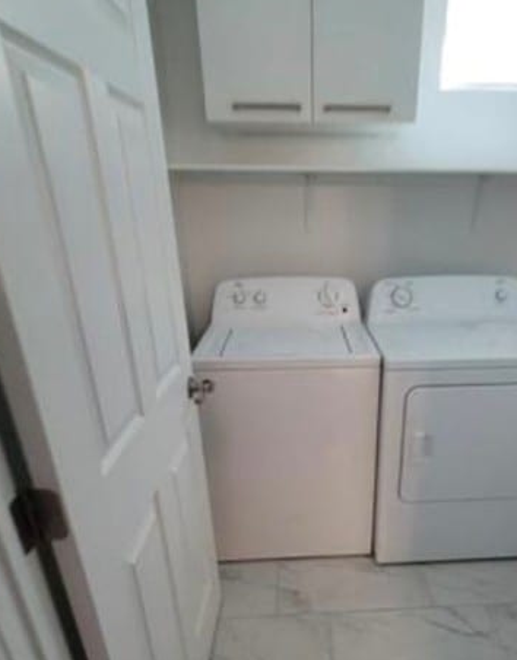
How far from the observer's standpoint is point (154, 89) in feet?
4.55

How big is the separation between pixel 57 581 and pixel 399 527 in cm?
148

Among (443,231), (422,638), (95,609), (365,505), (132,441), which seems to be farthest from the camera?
(443,231)

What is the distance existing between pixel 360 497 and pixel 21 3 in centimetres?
174

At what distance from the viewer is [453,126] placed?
2.19 meters

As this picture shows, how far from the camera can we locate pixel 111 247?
1.02 meters

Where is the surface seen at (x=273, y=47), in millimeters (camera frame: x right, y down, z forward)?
(69, -924, 1867)

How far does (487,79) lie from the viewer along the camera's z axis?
2181 mm

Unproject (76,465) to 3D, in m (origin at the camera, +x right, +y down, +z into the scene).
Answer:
(-0.27, 0.21, 0.78)

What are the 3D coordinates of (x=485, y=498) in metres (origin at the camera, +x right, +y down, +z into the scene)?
(0.91, 0.68, 1.85)

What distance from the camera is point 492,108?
216 centimetres

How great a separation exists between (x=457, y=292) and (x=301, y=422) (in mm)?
975

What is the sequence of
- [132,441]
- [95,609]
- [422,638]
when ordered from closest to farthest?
[95,609] → [132,441] → [422,638]

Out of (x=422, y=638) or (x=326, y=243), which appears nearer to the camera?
(x=422, y=638)

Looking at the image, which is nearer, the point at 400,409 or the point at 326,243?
the point at 400,409

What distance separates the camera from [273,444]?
6.13 feet

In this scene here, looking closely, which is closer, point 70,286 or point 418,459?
point 70,286

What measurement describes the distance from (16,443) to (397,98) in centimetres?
171

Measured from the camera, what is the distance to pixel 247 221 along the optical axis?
237 centimetres

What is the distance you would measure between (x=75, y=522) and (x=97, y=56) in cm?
80

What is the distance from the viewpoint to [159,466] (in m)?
1.19

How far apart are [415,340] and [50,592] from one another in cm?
154

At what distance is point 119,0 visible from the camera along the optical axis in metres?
1.18
